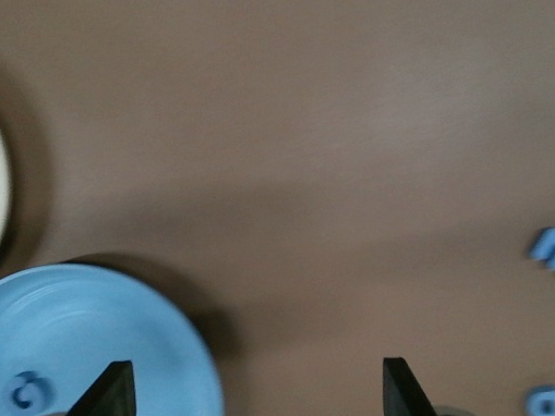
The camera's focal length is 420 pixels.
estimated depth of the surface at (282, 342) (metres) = 0.287
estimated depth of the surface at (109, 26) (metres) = 0.273
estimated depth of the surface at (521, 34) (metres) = 0.262
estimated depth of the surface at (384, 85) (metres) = 0.269
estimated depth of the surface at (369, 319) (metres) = 0.283
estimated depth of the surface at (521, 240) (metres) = 0.274
